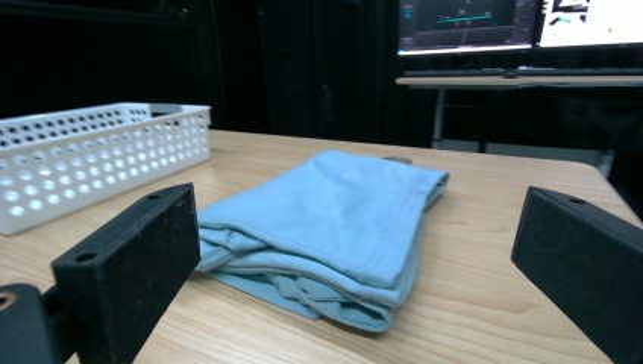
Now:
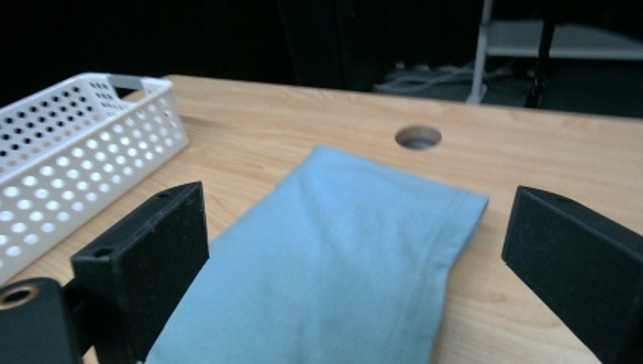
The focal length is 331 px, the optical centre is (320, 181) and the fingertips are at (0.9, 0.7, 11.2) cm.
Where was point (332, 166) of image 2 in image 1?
[336, 159]
